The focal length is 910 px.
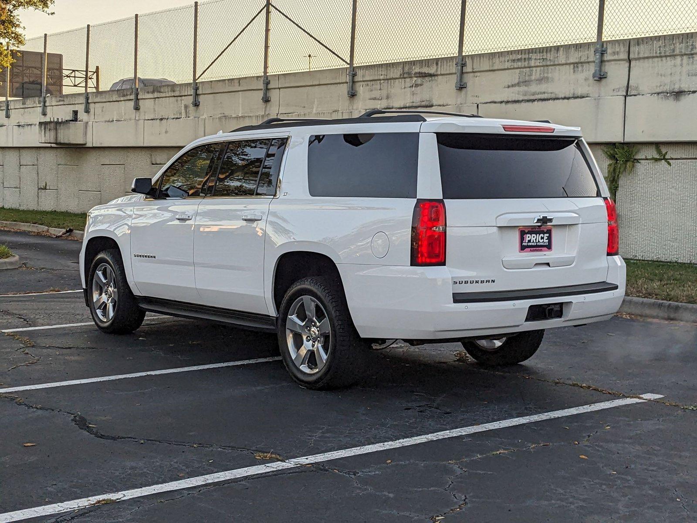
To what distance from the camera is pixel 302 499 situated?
4.25 meters

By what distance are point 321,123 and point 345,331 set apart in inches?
63.8

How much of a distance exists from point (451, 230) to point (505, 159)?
29.3 inches

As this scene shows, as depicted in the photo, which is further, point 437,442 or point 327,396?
point 327,396

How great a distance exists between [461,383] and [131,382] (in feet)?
8.05

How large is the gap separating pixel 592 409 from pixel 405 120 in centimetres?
230

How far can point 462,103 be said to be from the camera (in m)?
16.6

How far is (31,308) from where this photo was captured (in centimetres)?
1027

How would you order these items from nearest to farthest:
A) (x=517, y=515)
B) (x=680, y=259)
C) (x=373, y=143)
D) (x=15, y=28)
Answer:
(x=517, y=515) → (x=373, y=143) → (x=680, y=259) → (x=15, y=28)

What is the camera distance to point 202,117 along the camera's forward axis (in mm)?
22109

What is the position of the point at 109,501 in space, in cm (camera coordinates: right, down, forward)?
(-110, 110, 418)

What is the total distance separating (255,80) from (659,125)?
32.9 ft

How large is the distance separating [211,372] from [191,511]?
3.09m

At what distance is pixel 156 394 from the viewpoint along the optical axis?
20.9ft

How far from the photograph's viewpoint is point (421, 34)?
1734 centimetres

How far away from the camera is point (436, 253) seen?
572cm

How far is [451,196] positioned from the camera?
19.2ft

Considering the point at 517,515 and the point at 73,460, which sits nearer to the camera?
the point at 517,515

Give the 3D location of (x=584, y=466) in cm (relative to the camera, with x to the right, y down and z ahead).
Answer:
(124, 108, 480)

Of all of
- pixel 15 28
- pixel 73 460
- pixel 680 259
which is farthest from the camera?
pixel 15 28

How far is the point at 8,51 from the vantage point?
26.7 m

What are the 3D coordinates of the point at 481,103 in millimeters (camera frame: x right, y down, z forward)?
(2362, -2804, 16266)

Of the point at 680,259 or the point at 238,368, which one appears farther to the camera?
the point at 680,259
